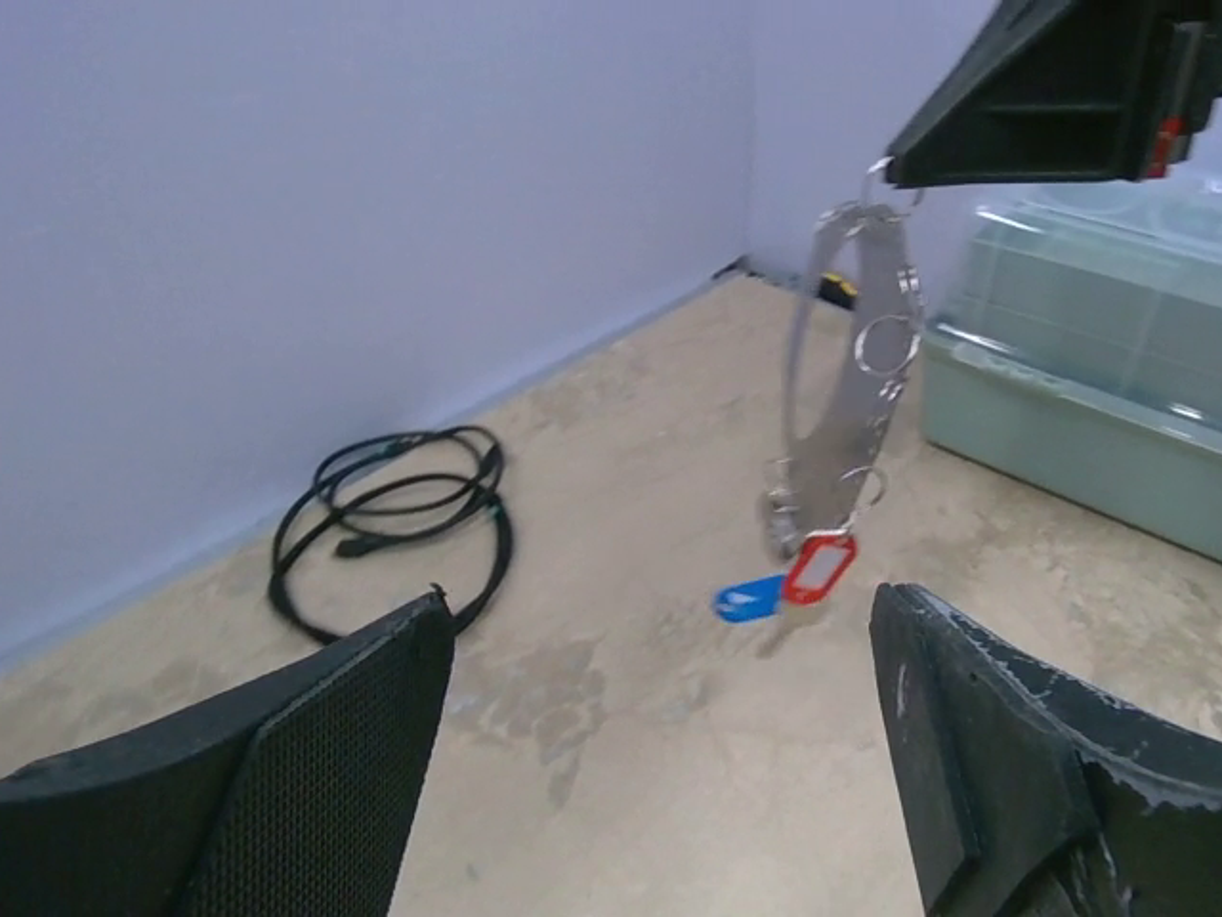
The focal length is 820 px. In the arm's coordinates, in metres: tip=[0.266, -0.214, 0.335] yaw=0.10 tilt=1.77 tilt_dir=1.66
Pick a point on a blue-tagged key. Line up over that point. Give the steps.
Blue-tagged key: pixel (747, 602)
Spot straight below the gripper: below the image
Error right in the image ≈ 0.026 m
Error up in the image ≈ 0.284 m
Image right, in the arm's axes = (cos(yaw), sin(yaw)) = (cos(0.10), sin(0.10)) = (0.995, 0.100)
Image up, in the arm's axes = (-sin(yaw), cos(yaw)) = (-0.100, 0.995)
Move = error right × image right + error up × image up = 0.026 × (0.995, 0.100) + 0.284 × (-0.100, 0.995) = (-0.003, 0.285) m
Goal = tip + move = (0.266, -0.214) + (-0.003, 0.285) = (0.263, 0.071) m
Distance to move = √((-0.003)² + 0.285²) = 0.285 m
Already lined up (within 0.02 m)? 0.285 ≥ 0.02, so no
